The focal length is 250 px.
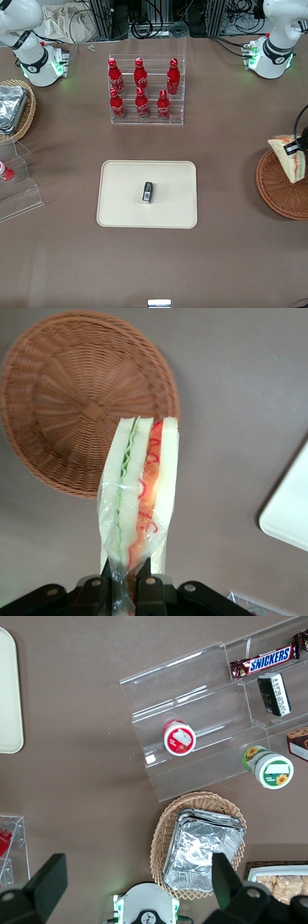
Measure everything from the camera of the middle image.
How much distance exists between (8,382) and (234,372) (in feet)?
1.20

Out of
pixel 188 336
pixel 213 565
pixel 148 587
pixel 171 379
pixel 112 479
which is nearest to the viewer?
pixel 148 587

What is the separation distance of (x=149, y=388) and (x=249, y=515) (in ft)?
1.03

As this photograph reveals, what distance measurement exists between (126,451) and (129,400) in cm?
28.4

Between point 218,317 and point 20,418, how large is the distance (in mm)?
366

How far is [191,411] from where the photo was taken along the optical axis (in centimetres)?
44.1

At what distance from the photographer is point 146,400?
0.42 metres

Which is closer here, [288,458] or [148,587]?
[148,587]

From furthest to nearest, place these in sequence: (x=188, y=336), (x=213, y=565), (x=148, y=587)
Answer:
(x=213, y=565) > (x=188, y=336) > (x=148, y=587)

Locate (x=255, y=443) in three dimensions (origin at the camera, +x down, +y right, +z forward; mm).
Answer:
(-34, 187, 449)

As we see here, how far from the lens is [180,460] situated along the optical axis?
1.540ft

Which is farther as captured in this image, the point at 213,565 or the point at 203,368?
the point at 213,565

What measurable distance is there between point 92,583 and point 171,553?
1.470 feet

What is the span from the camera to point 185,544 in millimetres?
524

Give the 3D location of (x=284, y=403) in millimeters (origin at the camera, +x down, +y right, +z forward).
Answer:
(-102, 229, 424)

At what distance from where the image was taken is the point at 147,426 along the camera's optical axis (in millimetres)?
180

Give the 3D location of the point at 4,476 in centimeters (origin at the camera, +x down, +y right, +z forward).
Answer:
(2.9, -29.9, 50.8)

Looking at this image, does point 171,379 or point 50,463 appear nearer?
point 171,379

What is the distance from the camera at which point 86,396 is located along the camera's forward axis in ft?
1.42

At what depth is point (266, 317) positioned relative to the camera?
1.276 feet

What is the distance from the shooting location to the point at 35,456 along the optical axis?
0.44 metres

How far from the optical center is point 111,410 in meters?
0.44

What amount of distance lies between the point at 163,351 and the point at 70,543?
1.417 feet
